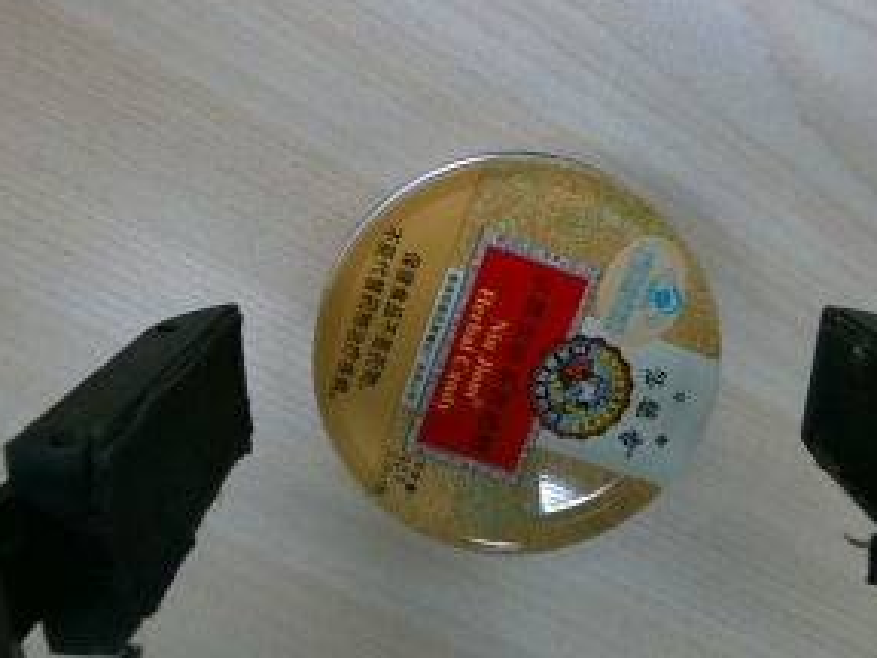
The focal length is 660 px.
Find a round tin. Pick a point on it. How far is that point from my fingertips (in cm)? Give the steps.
Where the fingertips would meet: pixel (517, 330), depth ~ 11.2 cm
Round tin: pixel (516, 342), depth ~ 11.2 cm
Forward = object depth - fingertip depth = 11.2 - 11.2 = 0.0 cm
Right of the fingertips ~ 0.0 cm
Down from the fingertips ~ 0.2 cm
Straight-line distance = sqrt(forward**2 + right**2 + down**2) = sqrt(0.0**2 + 0.0**2 + 0.2**2) = 0.2 cm
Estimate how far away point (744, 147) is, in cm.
13.2
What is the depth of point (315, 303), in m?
0.133
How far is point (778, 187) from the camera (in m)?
0.134
